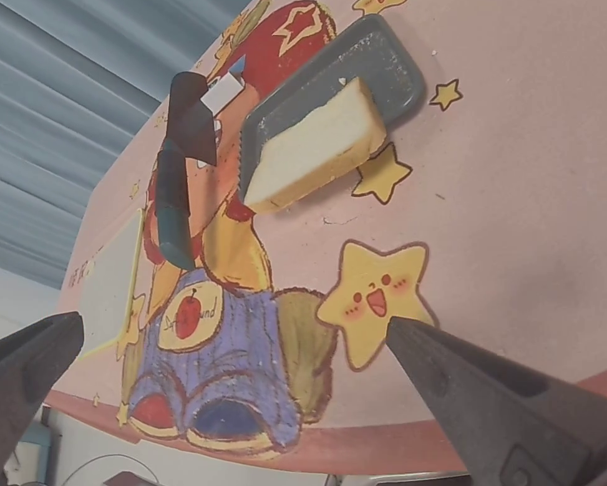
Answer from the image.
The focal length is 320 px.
[request] Can you tell how far the surface at (x=72, y=143) is from the camera in millimeters? Just the number.
[reply] 1241
[request] Can you tell how far the surface at (x=485, y=136) is from the camera in millimeters? Just the number.
[reply] 144
[request] Can you tell how far the surface at (x=118, y=408) is from the camera in millimeters? Just the number.
[reply] 298
[request] Can you tell how far the surface at (x=105, y=10) is from the camera in millimeters? Just the number.
[reply] 739
[request] Can you tell how far the surface at (x=236, y=121) is from the camera in millimeters? Just the number.
[reply] 323
[request] Can you tell how far the surface at (x=47, y=224) is from the camera in millimeters? Just the number.
[reply] 1847
[request] Is the surface at (x=313, y=170) less than 70 millimeters away from where the picture was taken? Reply YES or NO.
[reply] NO.
